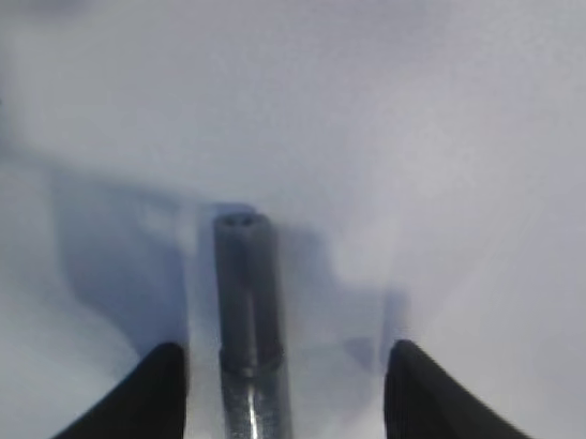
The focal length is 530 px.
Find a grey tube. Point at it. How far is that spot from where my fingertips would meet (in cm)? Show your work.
Where the fingertips would meet: pixel (284, 378), depth ≈ 12.0 cm
Grey tube: pixel (251, 356), depth ≈ 10.4 cm
Forward = object depth − fingertip depth = 10.4 − 12.0 = -1.6 cm
Right of the fingertips ≈ -0.7 cm
Down from the fingertips ≈ -0.9 cm
Total distance = √(forward² + right² + down²) = √((-1.6)² + (-0.7)² + (-0.9)²) = 2.0 cm
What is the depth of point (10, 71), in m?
0.09
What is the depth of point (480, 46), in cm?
10.1
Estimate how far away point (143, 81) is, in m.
0.10
